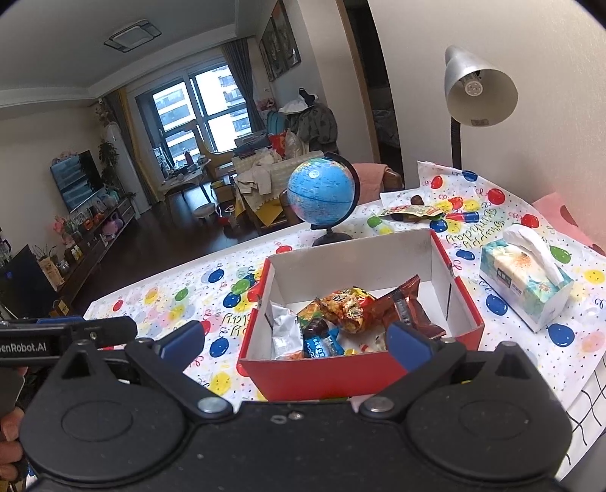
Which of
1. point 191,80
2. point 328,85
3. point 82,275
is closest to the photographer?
point 328,85

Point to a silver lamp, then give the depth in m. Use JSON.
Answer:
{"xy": [479, 93], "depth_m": 0.361}

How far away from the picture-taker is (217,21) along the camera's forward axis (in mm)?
2831

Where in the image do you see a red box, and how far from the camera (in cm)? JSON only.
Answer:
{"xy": [341, 375], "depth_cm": 30.0}

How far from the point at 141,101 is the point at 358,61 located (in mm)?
4026

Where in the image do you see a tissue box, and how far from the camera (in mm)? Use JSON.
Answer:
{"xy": [525, 282], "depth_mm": 309}

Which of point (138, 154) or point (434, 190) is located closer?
point (434, 190)

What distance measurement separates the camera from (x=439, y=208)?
0.622m

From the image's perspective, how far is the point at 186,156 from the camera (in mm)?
3905

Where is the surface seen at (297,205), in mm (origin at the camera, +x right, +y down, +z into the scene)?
(1, -103, 545)

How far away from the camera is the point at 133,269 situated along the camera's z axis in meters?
2.605

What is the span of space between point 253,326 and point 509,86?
1.829ft

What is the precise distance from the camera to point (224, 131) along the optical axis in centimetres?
452.6

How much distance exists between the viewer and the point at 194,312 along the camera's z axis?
0.576 meters

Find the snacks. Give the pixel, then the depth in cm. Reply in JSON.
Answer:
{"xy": [341, 314], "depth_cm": 38.9}

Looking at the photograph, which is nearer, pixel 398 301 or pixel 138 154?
pixel 398 301

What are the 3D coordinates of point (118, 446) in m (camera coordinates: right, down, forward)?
(-0.034, 0.036, 0.037)

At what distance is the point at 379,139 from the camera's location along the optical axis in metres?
3.548

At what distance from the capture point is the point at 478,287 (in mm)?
415

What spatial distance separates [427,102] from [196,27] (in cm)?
382.2

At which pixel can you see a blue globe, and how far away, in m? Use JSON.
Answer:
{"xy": [321, 191], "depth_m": 0.514}

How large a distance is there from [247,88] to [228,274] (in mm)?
4580
